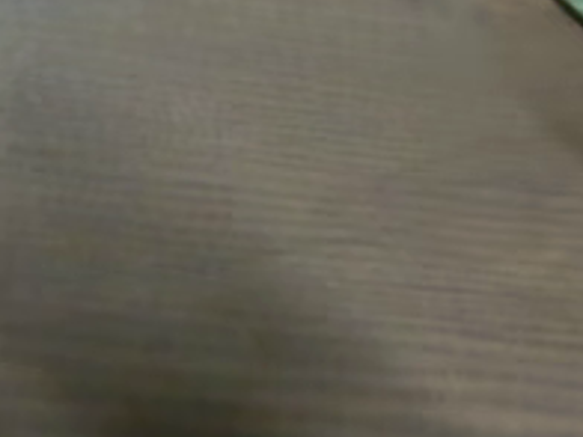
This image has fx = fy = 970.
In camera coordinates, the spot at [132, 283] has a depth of 24 centimeters.
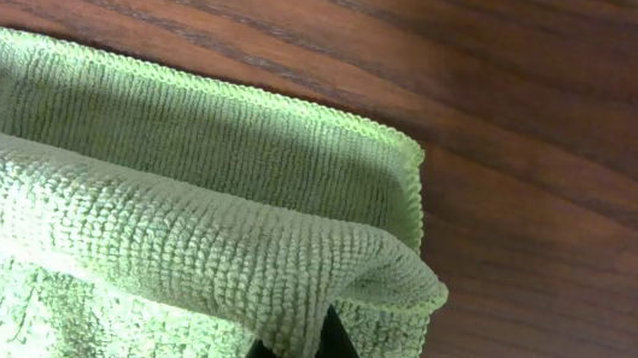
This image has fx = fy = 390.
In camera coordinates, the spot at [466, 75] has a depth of 13 centimeters.
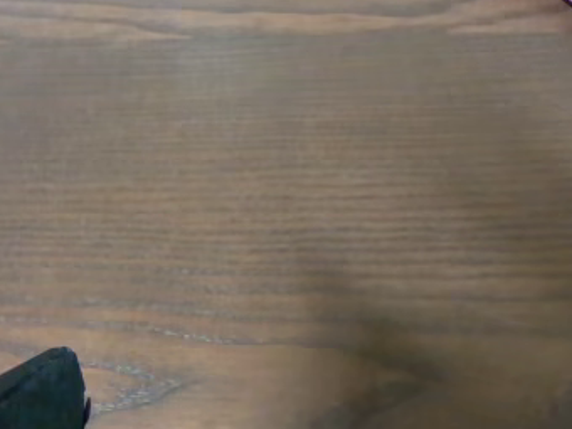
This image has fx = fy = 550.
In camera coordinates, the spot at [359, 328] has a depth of 20 centimeters.
